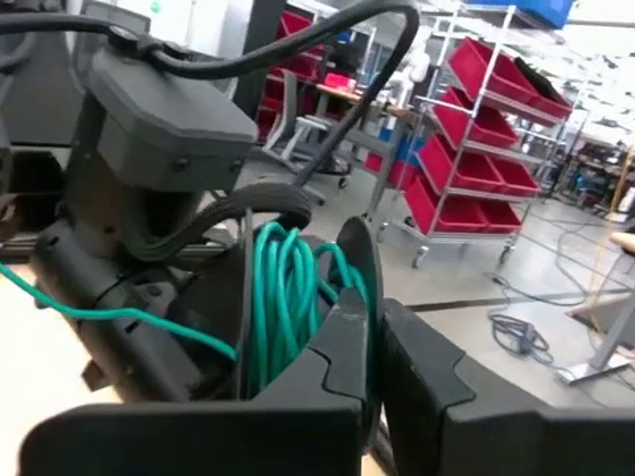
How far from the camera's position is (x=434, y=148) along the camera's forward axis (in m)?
3.042

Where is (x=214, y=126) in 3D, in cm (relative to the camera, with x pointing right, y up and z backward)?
(-4.1, 4.5, -17.5)

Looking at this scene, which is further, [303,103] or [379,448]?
[303,103]

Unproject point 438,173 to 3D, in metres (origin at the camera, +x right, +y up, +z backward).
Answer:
(0.852, 0.450, -2.979)

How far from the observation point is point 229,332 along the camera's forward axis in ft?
0.559

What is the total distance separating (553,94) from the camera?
3114 mm

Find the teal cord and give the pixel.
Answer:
(290, 298)

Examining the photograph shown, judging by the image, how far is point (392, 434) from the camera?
3.28 inches

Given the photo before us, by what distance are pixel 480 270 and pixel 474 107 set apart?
131.3cm

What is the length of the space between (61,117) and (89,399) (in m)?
0.245

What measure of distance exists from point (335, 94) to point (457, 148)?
135.8 cm

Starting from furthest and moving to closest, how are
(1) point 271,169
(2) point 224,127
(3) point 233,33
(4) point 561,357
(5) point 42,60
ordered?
1. (3) point 233,33
2. (1) point 271,169
3. (4) point 561,357
4. (5) point 42,60
5. (2) point 224,127

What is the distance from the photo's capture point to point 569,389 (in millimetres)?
2053

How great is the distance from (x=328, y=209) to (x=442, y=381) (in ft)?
11.944

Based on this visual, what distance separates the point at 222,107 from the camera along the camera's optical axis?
0.626 feet

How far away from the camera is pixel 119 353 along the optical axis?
0.181 metres

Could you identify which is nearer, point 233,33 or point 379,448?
point 379,448

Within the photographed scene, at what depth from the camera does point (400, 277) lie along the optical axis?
9.293 ft
